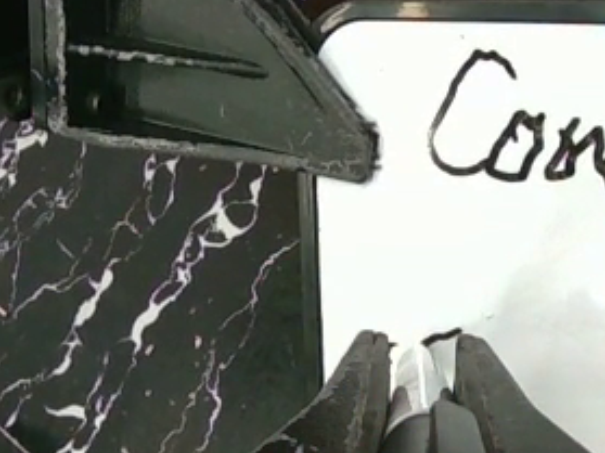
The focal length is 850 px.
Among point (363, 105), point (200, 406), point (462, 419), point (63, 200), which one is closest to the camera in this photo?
point (462, 419)

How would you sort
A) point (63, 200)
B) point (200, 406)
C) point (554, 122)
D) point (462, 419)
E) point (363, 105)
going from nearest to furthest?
1. point (462, 419)
2. point (554, 122)
3. point (363, 105)
4. point (200, 406)
5. point (63, 200)

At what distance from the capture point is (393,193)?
216mm

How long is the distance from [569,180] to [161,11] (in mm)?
108

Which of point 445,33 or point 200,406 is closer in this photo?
point 445,33

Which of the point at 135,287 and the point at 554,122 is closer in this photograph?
the point at 554,122

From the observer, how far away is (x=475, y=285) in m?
0.208

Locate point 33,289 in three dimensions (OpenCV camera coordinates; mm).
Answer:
(-126, 30, 427)

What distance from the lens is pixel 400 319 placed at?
0.223 meters

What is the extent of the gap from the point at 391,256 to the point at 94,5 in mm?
96

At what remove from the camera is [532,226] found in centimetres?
19.7

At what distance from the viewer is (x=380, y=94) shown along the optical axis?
0.694ft

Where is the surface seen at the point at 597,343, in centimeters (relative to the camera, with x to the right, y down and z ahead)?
(7.0, 2.8, 19.3)

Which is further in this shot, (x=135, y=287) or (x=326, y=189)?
(x=135, y=287)

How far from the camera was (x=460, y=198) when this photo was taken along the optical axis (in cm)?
20.6

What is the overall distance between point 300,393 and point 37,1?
18.4cm

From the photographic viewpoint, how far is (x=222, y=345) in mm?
366

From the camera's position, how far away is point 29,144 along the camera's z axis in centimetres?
46.9

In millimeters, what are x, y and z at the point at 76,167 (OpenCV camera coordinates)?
(-110, -29, 447)

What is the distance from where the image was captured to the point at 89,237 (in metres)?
0.424

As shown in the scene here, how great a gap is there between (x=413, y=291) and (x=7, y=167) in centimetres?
31.1

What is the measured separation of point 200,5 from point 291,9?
0.95 inches

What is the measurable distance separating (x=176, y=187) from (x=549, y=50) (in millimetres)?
253
